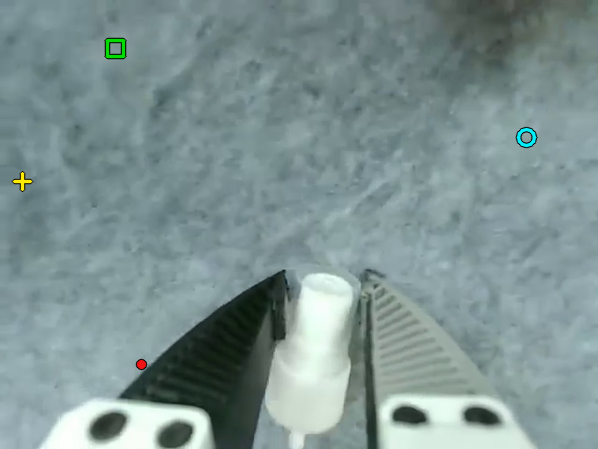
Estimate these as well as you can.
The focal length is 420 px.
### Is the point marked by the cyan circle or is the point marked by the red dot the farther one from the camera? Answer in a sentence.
The point marked by the red dot, it's more distant.

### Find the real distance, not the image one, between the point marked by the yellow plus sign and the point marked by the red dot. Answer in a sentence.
That's roughly 0.065 metres.

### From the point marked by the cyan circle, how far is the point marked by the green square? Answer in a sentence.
I'd say 0.099 metres.

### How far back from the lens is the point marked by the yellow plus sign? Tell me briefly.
Somewhere near 0.114 metres.

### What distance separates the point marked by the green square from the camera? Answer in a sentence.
Its depth is about 0.099 metres.

